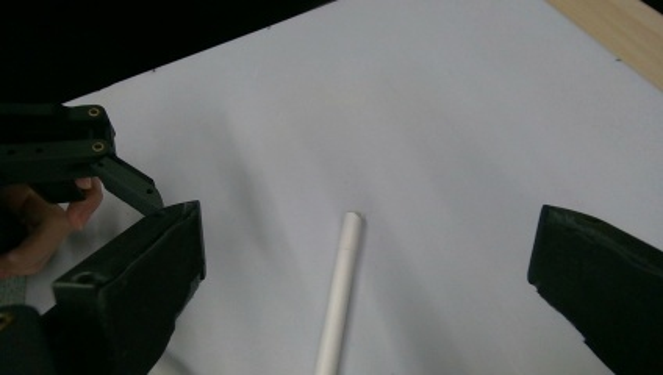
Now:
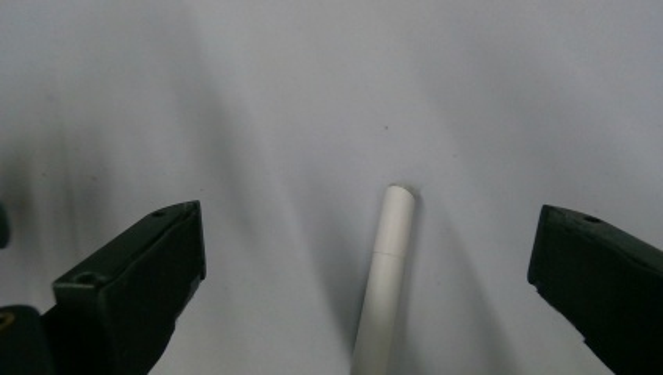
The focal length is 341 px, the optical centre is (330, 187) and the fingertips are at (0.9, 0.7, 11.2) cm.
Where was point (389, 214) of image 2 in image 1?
[347, 228]
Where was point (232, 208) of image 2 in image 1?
[251, 229]
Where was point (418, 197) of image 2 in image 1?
[364, 220]
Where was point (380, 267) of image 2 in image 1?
[342, 259]
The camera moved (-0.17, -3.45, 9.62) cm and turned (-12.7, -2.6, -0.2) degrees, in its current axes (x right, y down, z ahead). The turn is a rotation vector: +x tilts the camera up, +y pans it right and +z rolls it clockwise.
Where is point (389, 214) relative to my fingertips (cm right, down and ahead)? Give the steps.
In image 1: (347, 228)
Lens distortion: small
Without the rotation = (347, 228) rotated by (12.7, 2.6, 0.2) degrees = (363, 152)
Disparity in y = 152 − 214 = -62 px
Pixels from centre = 152 − 187 = -35 px
Depth = (focal length × move down − pixels from centre × move ahead) ÷ disparity = (341 × (-3.45) − (-35) × 9.62) ÷ (-62) = (-1176.45 − (-336.7)) ÷ (-62) = -839.75 ÷ (-62) = 13.5 cm
Right of the camera = (x − centre x) × depth ÷ focal length = (389 − 330) × 13.5 ÷ 341 = 2.3 cm
Down from the camera = (y − centre y) × depth ÷ focal length = (214 − 187) × 13.5 ÷ 341 = 1.1 cm
From the fingertips = (right, down, depth) − fingertips = (2.3, 1.1, 13.5) − (0.9, 0.7, 11.2) = (1.4, 0.4, 2.3) cm
Is that point where the fingertips would close? no
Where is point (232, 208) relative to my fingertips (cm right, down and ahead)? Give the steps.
In image 1: (251, 229)
Lens distortion: small
Without the rotation = (251, 229) rotated by (12.7, 2.6, 0.2) degrees = (267, 153)
Disparity in y = 153 − 208 = -55 px
Pixels from centre = 153 − 187 = -34 px
Depth = (focal length × move down − pixels from centre × move ahead) ÷ disparity = (341 × (-3.45) − (-34) × 9.62) ÷ (-55) = (-1176.45 − (-327.08)) ÷ (-55) = -849.37 ÷ (-55) = 15.4 cm
Right of the camera = (x − centre x) × depth ÷ focal length = (232 − 330) × 15.4 ÷ 341 = -4.4 cm
Down from the camera = (y − centre y) × depth ÷ focal length = (208 − 187) × 15.4 ÷ 341 = 0.9 cm
From the fingertips = (right, down, depth) − fingertips = (-4.4, 0.9, 15.4) − (0.9, 0.7, 11.2) = (-5.3, 0.2, 4.2) cm
Is that point where the fingertips would close? no
